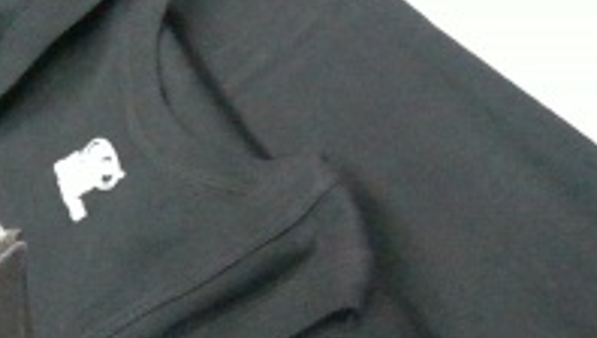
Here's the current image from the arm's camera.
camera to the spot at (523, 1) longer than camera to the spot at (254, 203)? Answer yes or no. yes
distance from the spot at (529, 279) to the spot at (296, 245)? 0.070 m
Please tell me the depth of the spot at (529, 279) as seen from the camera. 0.194 m
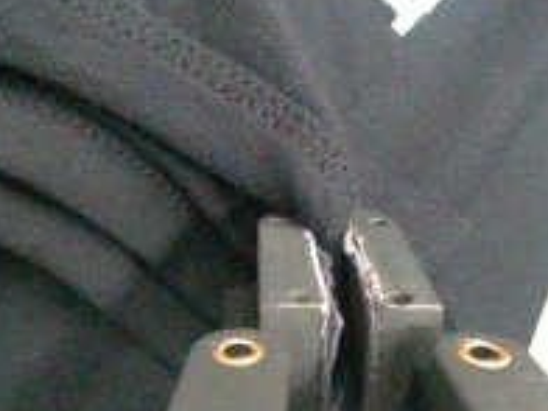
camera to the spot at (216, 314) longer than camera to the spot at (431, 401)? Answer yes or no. yes
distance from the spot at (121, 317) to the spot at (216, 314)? 0.019 m
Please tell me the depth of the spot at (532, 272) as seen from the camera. 0.155 m
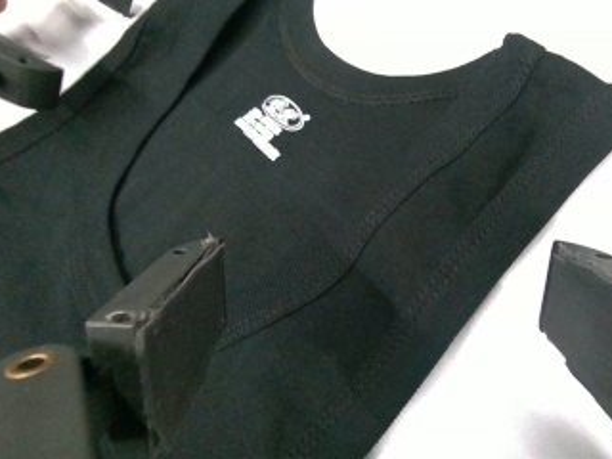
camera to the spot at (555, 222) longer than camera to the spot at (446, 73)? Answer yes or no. no
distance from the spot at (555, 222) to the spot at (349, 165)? 0.068 m
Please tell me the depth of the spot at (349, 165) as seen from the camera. 0.143 m
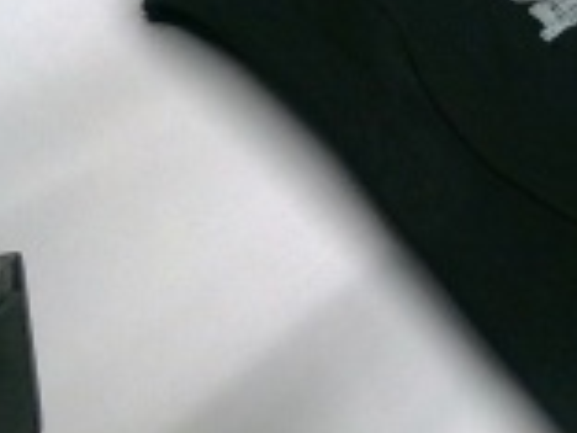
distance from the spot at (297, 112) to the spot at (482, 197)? 0.050 m
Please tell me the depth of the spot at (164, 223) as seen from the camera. 0.181 m
